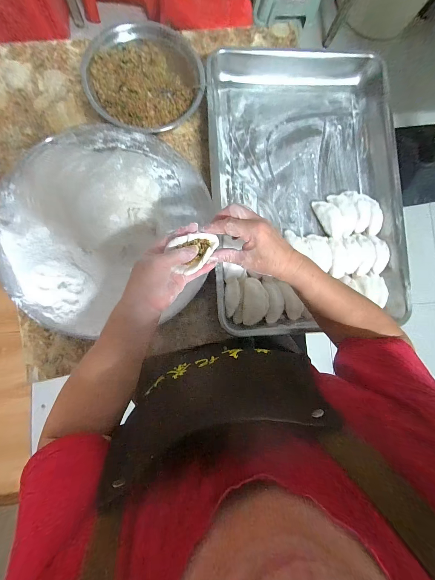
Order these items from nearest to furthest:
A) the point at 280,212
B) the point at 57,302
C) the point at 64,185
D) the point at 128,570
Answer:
the point at 128,570, the point at 64,185, the point at 57,302, the point at 280,212

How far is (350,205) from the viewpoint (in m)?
0.51

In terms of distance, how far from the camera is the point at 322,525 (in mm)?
158

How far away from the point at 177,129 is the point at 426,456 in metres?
0.63

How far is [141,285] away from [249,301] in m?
0.21

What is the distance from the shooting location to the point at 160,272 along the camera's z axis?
1.060 ft

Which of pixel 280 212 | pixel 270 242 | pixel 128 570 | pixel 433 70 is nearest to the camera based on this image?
pixel 128 570

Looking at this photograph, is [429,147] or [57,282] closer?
[57,282]

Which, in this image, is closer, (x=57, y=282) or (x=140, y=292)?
(x=140, y=292)

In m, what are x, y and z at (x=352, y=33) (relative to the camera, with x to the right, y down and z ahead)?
(0.627, -1.197, 1.097)

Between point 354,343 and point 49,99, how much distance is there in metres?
0.73

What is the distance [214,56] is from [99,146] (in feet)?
0.98

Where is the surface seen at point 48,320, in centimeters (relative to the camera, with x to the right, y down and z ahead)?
(-29.7, 5.3, 41.4)

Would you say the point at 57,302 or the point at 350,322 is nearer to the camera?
the point at 350,322

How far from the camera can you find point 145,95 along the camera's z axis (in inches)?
17.62

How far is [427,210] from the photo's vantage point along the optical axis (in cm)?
112.9

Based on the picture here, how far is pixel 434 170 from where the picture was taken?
1.06m

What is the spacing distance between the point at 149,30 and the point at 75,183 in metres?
0.36

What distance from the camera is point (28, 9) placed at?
840 mm

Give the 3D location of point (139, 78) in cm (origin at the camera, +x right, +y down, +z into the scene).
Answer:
(-15.4, -42.2, 46.8)

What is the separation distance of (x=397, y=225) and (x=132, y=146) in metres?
0.57

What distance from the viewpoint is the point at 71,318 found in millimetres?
429

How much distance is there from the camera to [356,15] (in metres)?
1.04
